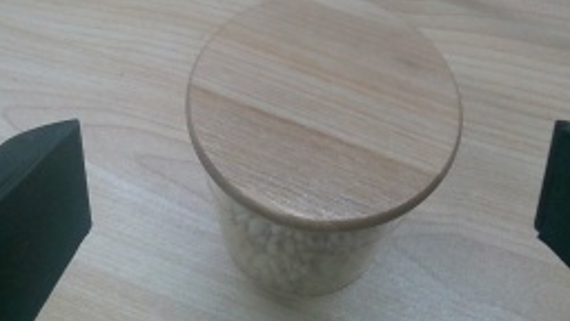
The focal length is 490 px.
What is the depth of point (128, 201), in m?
0.19
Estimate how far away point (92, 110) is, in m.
0.21
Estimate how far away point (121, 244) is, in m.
0.18
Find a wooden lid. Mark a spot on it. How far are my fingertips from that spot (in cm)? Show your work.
Where the fingertips would meet: at (307, 132), depth ≈ 11.2 cm
Wooden lid: at (323, 96), depth ≈ 11.8 cm
Forward = object depth − fingertip depth = 11.8 − 11.2 = 0.6 cm
Right of the fingertips ≈ 0.5 cm
Down from the fingertips ≈ -0.8 cm
Straight-line distance = √(forward² + right² + down²) = √(0.6² + 0.5² + (-0.8)²) = 1.1 cm
